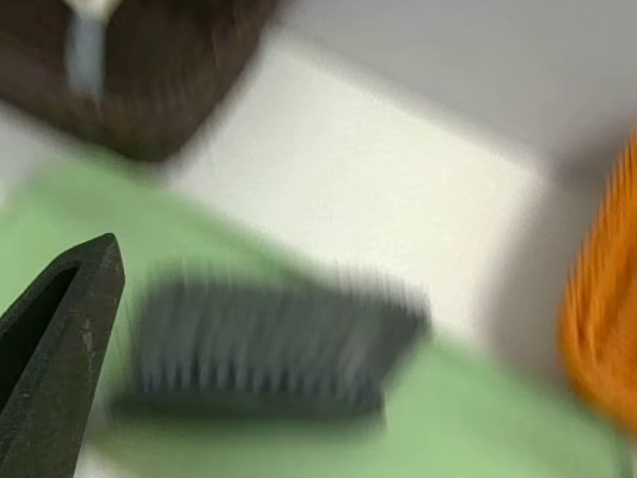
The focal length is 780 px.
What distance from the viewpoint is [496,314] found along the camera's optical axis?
45.8cm

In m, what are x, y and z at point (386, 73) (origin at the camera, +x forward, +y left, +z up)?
(0.550, -0.048, 0.115)

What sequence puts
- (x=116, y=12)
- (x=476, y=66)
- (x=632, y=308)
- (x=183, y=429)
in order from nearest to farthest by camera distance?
1. (x=183, y=429)
2. (x=632, y=308)
3. (x=476, y=66)
4. (x=116, y=12)

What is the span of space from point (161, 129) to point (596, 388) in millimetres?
242

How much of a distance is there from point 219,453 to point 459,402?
133 mm

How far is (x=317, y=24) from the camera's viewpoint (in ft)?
1.805

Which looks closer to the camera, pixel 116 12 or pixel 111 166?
pixel 111 166

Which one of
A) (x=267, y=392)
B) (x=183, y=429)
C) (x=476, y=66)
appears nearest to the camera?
(x=267, y=392)

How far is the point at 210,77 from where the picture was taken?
0.398 meters

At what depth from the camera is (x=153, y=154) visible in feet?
1.431

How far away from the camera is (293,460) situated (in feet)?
1.286

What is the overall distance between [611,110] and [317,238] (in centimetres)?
20.0

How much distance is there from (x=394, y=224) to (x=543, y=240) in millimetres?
97

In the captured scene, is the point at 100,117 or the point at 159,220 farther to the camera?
the point at 159,220

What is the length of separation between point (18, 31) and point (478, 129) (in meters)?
0.314

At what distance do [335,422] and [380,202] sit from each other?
158mm

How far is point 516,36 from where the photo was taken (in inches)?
18.88

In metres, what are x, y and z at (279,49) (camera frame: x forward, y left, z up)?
(0.566, 0.028, 0.134)

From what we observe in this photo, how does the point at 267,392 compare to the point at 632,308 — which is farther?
the point at 632,308

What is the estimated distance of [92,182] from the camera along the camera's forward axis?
470mm

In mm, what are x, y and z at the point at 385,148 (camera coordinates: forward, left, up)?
(524, -45, 60)

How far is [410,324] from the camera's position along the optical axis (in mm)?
399

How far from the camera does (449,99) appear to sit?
539 mm
